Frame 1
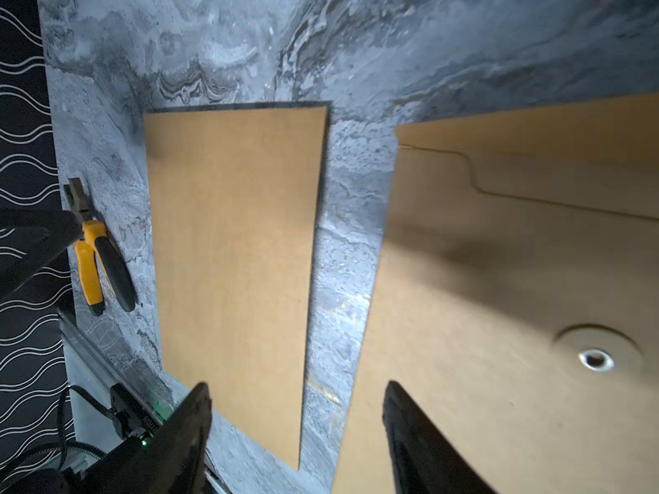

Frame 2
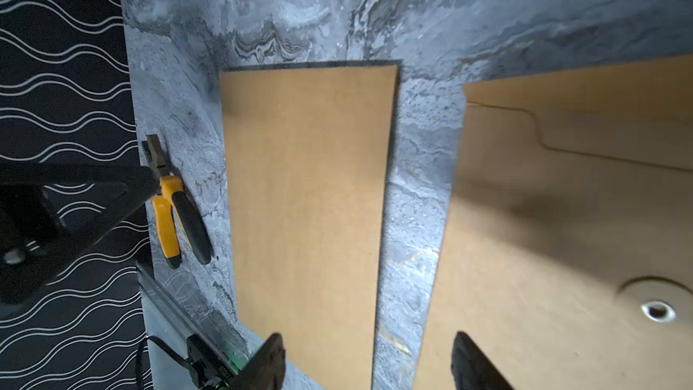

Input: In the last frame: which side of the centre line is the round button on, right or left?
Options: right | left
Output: right
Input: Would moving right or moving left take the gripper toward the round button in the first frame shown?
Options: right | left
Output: right
